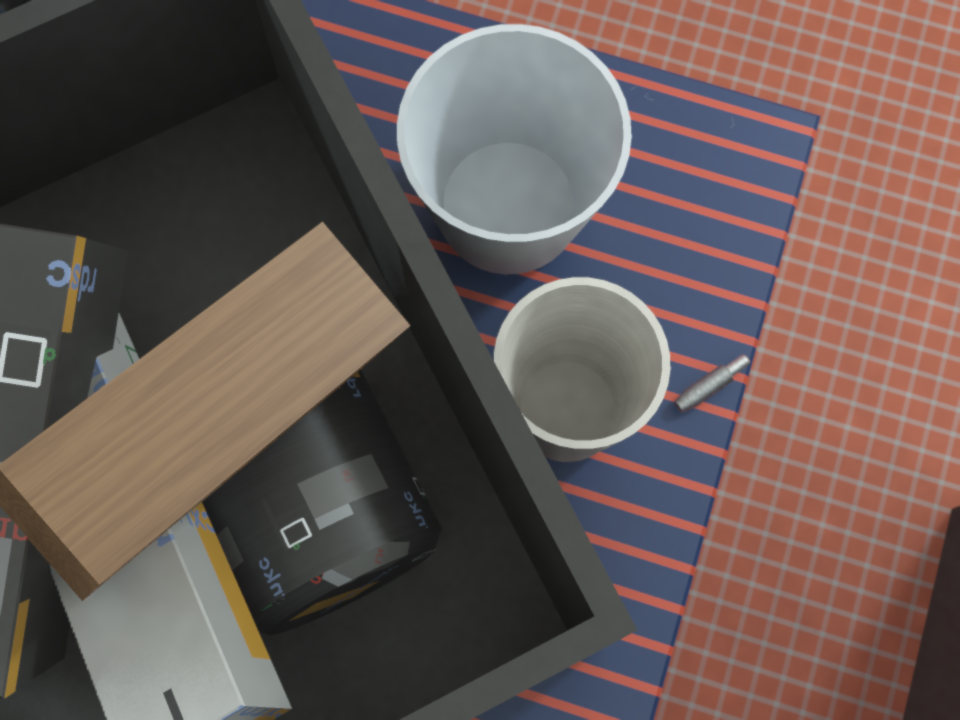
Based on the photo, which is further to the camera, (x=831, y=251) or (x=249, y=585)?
(x=831, y=251)

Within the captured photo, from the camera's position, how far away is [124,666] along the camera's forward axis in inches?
17.64

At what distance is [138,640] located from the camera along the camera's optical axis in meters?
0.449

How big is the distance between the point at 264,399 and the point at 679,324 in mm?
224

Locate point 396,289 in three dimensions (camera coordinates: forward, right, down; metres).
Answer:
(0.559, -0.035, -0.029)

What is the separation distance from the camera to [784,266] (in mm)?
1331

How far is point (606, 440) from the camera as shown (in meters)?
0.492

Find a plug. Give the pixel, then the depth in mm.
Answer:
(710, 384), 575 mm

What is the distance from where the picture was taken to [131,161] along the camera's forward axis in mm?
604

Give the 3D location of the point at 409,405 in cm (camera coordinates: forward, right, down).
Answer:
(57.8, -3.0, 1.9)

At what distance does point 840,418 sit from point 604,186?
2.711 feet

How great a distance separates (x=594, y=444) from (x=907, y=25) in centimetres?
105.8

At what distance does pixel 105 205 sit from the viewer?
599 millimetres

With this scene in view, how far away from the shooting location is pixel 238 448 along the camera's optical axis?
0.426m

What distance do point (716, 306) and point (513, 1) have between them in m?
0.882

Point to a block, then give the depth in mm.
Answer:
(195,410), 424 mm

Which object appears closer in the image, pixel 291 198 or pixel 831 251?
pixel 291 198

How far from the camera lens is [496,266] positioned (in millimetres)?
577

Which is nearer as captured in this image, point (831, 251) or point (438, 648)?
point (438, 648)
